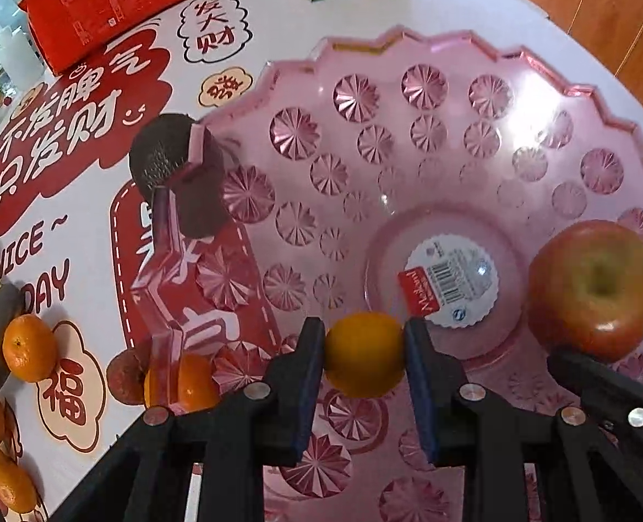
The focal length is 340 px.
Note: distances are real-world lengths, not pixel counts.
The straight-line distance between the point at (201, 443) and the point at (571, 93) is 24.3 centimetres.
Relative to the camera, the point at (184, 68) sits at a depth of 27.8 centimetres.
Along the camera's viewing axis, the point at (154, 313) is 11.2 centimetres out.
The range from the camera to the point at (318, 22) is 28.7 centimetres.
